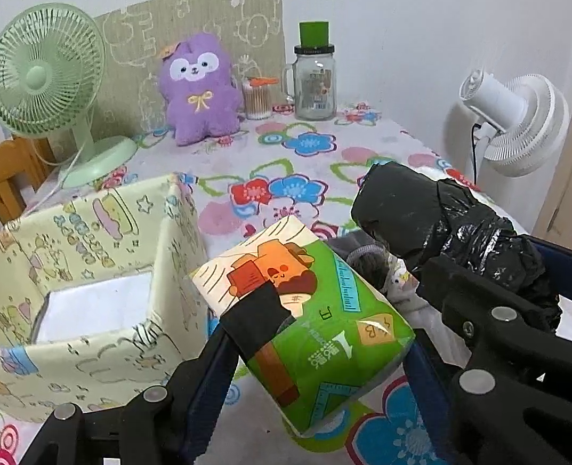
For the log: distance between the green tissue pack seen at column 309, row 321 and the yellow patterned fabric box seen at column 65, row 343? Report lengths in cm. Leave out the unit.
12.2
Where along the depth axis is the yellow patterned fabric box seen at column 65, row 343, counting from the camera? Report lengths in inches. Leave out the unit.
5.0
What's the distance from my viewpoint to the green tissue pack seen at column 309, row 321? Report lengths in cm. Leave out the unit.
10.6
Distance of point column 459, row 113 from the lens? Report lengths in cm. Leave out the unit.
79.5
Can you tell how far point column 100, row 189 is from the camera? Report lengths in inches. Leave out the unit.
18.8
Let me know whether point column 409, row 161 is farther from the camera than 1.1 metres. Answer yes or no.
no
